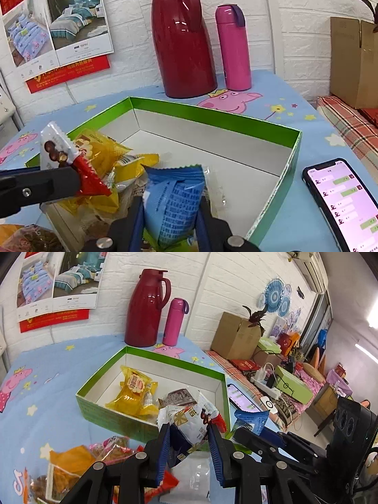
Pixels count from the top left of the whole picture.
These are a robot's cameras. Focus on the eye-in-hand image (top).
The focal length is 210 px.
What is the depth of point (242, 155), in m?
0.24
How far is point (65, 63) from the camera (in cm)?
56.9
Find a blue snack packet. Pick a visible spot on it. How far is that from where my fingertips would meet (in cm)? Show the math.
Where the fingertips would meet: pixel (169, 207), depth ≈ 12.9 cm
Blue snack packet: pixel (175, 205), depth ≈ 10.1 cm
Ahead = object depth − fingertip depth = 10.1 − 12.9 = -2.8 cm
Right of the fingertips ≈ 0.3 cm
Down from the fingertips ≈ -0.9 cm
Total distance = √(ahead² + right² + down²) = √((-2.8)² + 0.3² + (-0.9)²) = 3.0 cm
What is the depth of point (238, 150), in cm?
24.5
